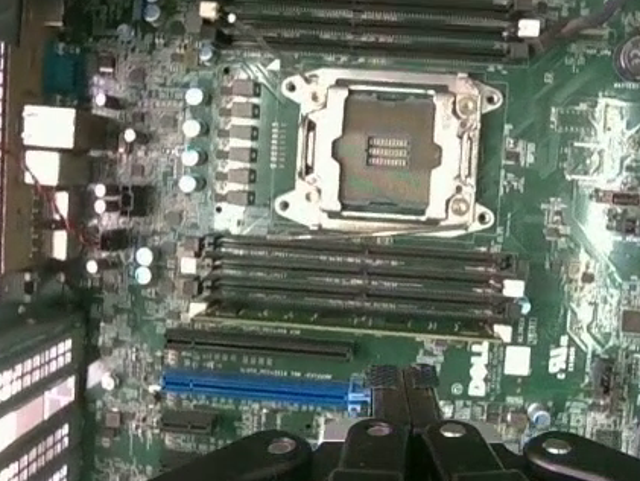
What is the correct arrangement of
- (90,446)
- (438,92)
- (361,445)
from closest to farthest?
(361,445) → (438,92) → (90,446)

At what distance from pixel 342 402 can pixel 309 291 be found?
54 mm

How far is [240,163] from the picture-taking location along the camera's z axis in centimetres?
28.8

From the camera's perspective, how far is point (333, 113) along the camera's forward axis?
276 mm

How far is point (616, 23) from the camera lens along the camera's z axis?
260 millimetres

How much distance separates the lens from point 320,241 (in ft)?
0.934

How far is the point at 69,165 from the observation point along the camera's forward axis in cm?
28.1

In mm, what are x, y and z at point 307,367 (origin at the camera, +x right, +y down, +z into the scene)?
(-5, 61, 296)

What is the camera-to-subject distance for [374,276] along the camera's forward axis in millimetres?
282

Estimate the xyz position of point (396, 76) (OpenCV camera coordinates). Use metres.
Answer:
(0.035, -0.076, 0.273)

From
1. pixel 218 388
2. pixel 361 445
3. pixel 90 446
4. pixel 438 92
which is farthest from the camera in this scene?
pixel 90 446

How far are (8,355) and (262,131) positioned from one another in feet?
0.462

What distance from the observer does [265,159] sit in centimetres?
28.7

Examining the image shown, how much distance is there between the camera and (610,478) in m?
0.091

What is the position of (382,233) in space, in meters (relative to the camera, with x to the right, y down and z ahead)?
(0.030, -0.003, 0.282)

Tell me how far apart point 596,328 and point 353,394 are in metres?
0.119

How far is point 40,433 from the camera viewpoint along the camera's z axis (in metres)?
0.278

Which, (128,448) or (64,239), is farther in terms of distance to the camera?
(128,448)

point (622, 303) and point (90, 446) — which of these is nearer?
point (622, 303)

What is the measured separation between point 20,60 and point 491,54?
0.210 m

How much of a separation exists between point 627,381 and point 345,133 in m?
0.177

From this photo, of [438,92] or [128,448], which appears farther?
[128,448]

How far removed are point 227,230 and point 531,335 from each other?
154mm
